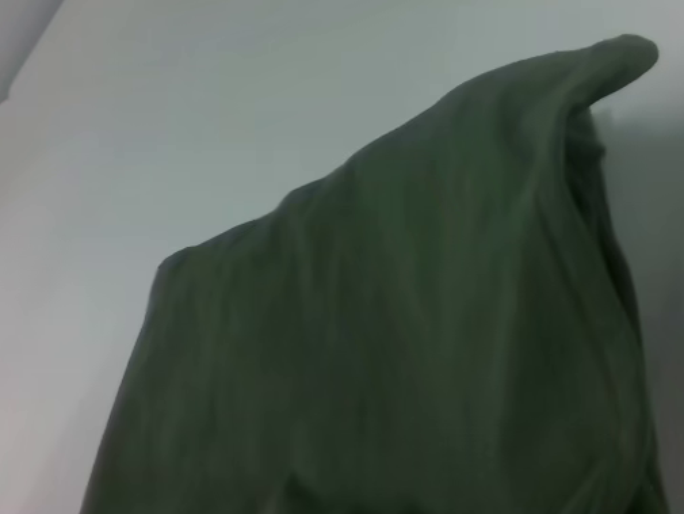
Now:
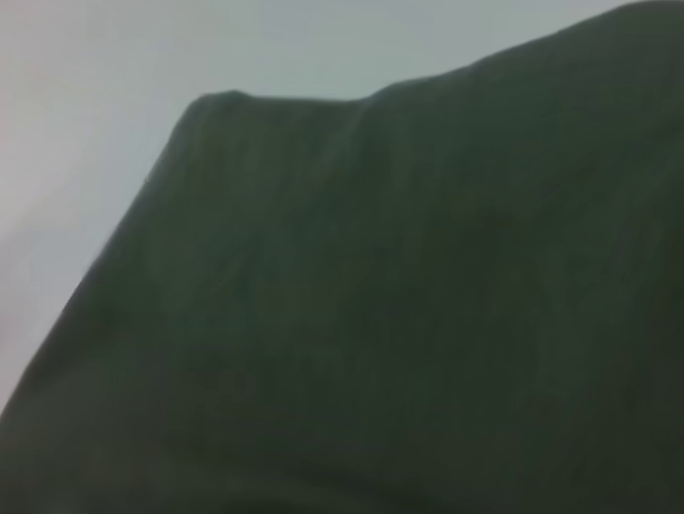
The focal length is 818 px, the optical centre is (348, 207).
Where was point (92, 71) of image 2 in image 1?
[90, 258]
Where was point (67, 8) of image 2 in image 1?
[55, 208]
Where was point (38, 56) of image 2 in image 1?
[42, 260]
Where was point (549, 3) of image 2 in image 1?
[449, 62]
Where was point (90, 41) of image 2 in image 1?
[81, 231]
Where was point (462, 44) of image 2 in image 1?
[387, 124]
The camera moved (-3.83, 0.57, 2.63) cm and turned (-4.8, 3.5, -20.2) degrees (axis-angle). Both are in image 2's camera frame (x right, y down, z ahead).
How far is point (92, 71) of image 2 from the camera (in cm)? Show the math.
In image 1: (90, 258)
Lens distortion: small
With the camera's turn undone = (90, 258) rotated by (4.8, -3.5, 20.2) degrees = (44, 88)
Parallax in x = 44 - 92 = -48 px
Pixels from centre = 44 - 348 = -304 px
Depth = (focal length * move right - pixels from centre * move ahead) / parallax = (818 * (-3.83) - (-304) * 2.63) / (-48) = (-3132.94 - (-799.52)) / (-48) = -2333.42 / (-48) = 48.6 cm
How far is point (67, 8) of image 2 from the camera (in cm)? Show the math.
In image 1: (55, 208)
Lens distortion: small
With the camera's turn undone = (55, 208) rotated by (4.8, -3.5, 20.2) degrees = (26, 26)
Parallax in x = 26 - 67 = -41 px
Pixels from centre = 26 - 348 = -322 px
Depth = (focal length * move right - pixels from centre * move ahead) / parallax = (818 * (-3.83) - (-322) * 2.63) / (-41) = (-3132.94 - (-846.86)) / (-41) = -2286.08 / (-41) = 55.8 cm
